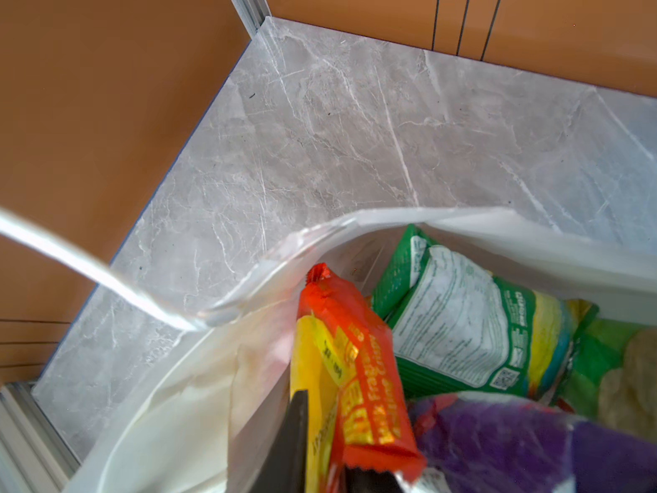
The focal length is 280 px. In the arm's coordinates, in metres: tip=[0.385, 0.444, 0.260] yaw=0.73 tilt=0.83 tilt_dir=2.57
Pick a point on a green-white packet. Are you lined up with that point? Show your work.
Green-white packet: at (454, 326)
Where the gripper would land, going straight down: (380, 361)
Gap right in the picture ≈ 0.050 m
Gap up in the picture ≈ 0.025 m
Picture right, in the arm's axes = (cos(yaw), sin(yaw)) = (cos(0.73), sin(0.73)) = (0.745, 0.667)
Picture up, in the arm's axes = (-sin(yaw), cos(yaw)) = (-0.667, 0.745)
Move = gap right * picture right + gap up * picture up = 0.050 * (0.745, 0.667) + 0.025 * (-0.667, 0.745) = (0.021, 0.052) m
Goal = tip + move = (0.385, 0.444) + (0.021, 0.052) = (0.406, 0.496) m
Length of the move = sqrt(0.021^2 + 0.052^2) = 0.056 m
Lined up (within 0.02 m)? 0.056 >= 0.02, so no
